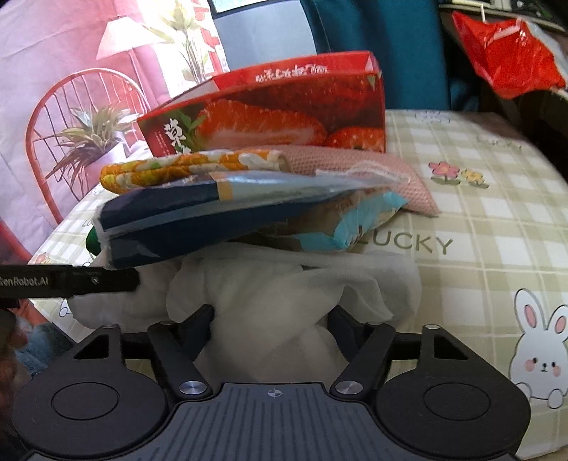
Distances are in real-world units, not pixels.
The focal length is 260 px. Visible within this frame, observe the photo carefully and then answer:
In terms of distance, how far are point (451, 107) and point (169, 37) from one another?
89.3 cm

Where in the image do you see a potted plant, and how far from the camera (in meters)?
(93, 137), 0.539 meters

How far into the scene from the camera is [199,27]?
75.7cm

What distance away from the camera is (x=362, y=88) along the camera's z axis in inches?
7.87

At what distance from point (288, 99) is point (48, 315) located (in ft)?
1.34

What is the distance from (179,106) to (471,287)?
34.9cm

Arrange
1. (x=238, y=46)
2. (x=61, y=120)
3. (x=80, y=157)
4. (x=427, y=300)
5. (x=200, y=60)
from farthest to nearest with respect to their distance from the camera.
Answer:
(x=238, y=46), (x=200, y=60), (x=80, y=157), (x=61, y=120), (x=427, y=300)

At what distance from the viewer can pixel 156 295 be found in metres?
0.17

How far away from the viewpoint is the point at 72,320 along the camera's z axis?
9.80 inches

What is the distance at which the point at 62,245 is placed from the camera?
38.8cm

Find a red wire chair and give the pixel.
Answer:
[82,91]

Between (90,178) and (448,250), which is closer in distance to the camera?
(448,250)

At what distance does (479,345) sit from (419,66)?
1.728 ft

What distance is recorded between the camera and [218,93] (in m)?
0.25

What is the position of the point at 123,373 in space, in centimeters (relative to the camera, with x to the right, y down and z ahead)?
(-3.9, 3.3, 5.6)

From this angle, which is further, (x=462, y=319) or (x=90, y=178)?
(x=90, y=178)

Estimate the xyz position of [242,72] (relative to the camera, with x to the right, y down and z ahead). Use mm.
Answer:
(-54, -332, 419)

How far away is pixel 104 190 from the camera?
0.50 m

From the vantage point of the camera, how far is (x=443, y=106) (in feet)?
1.40
